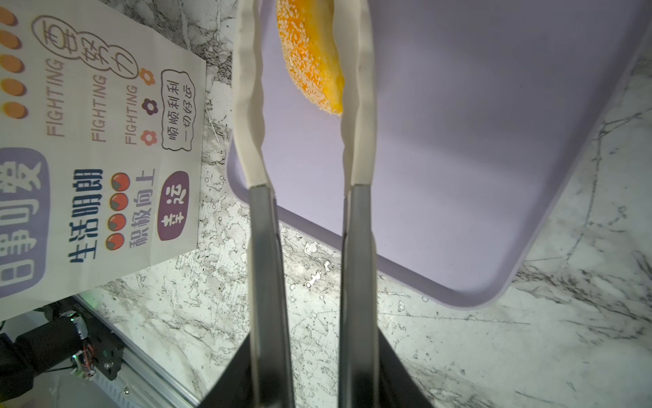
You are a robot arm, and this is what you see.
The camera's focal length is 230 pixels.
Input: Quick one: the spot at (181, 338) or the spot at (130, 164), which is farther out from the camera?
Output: spot at (181, 338)
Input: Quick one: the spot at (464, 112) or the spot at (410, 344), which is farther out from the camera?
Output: spot at (410, 344)
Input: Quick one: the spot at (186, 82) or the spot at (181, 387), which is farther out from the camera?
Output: spot at (181, 387)
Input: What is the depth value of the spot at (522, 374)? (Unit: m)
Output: 0.184
